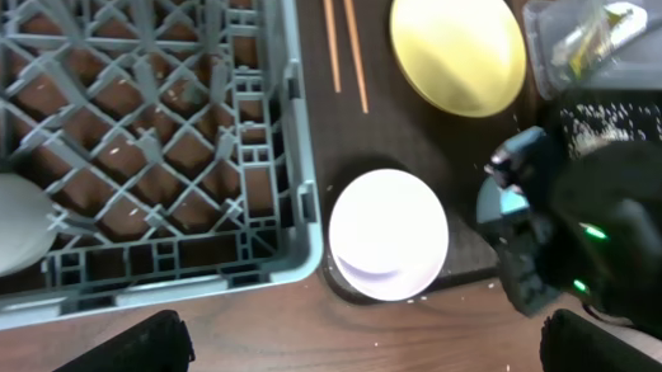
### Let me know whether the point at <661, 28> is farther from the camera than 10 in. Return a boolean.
true

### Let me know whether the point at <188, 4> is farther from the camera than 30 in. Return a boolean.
false

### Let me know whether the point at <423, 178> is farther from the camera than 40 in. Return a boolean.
false

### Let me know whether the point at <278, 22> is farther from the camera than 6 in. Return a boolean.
true

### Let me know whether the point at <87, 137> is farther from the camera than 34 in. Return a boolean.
false

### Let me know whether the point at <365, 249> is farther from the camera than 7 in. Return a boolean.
true

